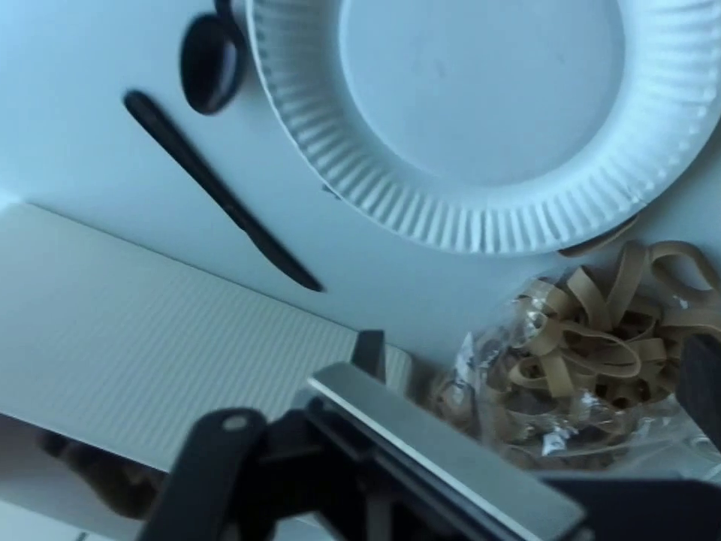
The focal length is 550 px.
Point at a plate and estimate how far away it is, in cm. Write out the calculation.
Location: (484, 90)
Opposite edges: (283, 128), (714, 128)
Size in pixels = 714 - 283 = 431 px
Real size ≈ 21.6 cm
Distance from the camera = focal length · real size / size in pixels = 550 · 21.6 / 431 = 27.6 cm
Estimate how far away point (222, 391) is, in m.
0.401
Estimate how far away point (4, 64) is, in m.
0.347
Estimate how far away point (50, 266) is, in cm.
41.6
